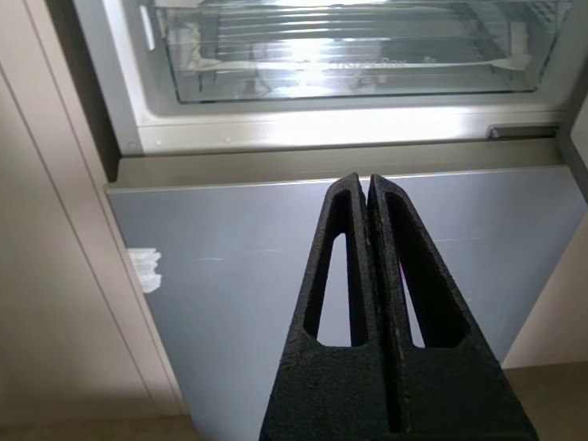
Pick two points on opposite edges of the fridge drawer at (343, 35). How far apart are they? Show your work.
Actual size ≈ 44.4 cm
Edges: (161, 37), (556, 34)
Apparent size = √((556 − 161)² + (37 − 34)²) = 395 px
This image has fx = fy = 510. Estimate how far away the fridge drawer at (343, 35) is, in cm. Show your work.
Distance = focal length × actual size / apparent size = 510 × 44.4 / 395 = 57.3 cm
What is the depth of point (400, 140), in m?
0.651
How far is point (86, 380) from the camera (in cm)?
102.8
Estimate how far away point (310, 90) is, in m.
0.617
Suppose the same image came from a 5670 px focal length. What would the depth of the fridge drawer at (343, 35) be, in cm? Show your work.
Distance = focal length × actual size / apparent size = 5670 × 44.4 / 395 = 637.3 cm
